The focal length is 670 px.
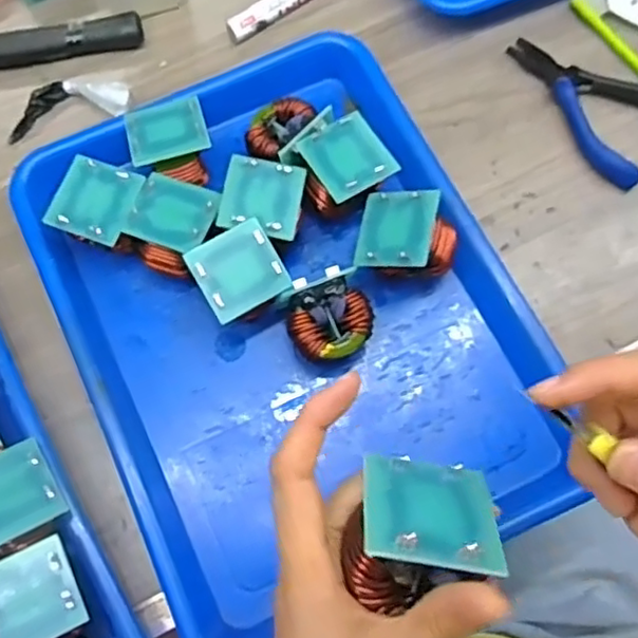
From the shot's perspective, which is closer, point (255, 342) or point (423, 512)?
point (423, 512)

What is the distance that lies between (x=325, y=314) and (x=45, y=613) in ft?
0.682

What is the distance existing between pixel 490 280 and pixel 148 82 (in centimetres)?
26.8

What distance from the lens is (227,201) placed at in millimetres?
388

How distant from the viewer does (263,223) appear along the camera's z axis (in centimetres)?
38.4

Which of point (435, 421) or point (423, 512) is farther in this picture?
point (435, 421)

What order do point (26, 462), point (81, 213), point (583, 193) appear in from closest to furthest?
point (26, 462), point (81, 213), point (583, 193)

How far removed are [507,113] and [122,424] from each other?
32.6cm

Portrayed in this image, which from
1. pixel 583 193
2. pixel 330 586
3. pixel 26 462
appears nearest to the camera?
pixel 330 586

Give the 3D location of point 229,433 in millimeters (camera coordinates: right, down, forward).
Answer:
(-53, 67, 390)

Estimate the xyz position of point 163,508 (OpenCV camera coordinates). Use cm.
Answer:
(-8.5, 10.3, 35.9)

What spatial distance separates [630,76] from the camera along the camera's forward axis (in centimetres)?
47.7

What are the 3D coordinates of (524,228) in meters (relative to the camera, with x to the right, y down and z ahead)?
(0.130, -0.057, 0.433)

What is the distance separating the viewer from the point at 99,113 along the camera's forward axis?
469 mm

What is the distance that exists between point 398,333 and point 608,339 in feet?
0.419

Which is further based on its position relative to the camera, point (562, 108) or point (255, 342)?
point (562, 108)

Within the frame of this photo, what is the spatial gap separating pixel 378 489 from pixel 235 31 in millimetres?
366

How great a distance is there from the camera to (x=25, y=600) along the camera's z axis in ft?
1.049

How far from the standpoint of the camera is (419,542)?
213 mm

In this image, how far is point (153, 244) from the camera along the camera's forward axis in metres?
0.384

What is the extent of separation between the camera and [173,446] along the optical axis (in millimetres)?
384

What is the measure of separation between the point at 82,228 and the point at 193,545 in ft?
0.620

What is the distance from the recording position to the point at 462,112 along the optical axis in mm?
468
